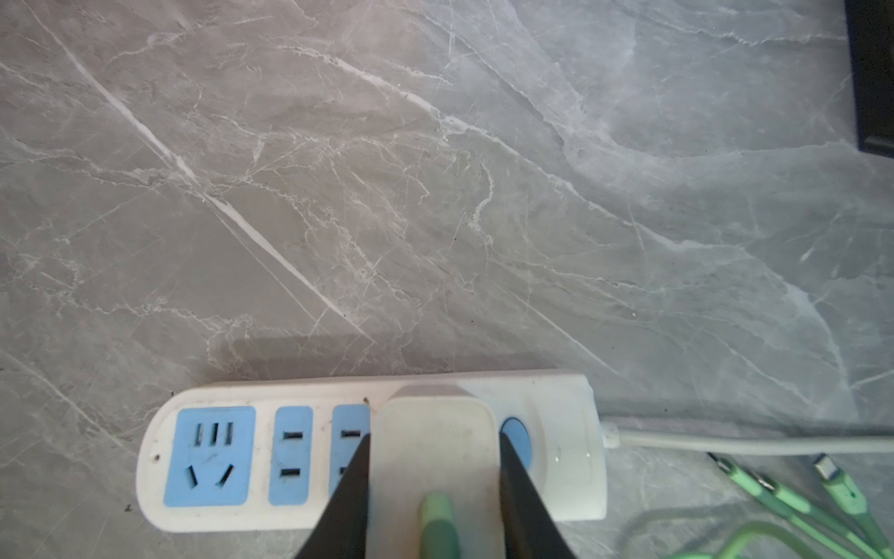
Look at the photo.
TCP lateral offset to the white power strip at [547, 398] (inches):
right 1.8
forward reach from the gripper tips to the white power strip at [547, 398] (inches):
1.3
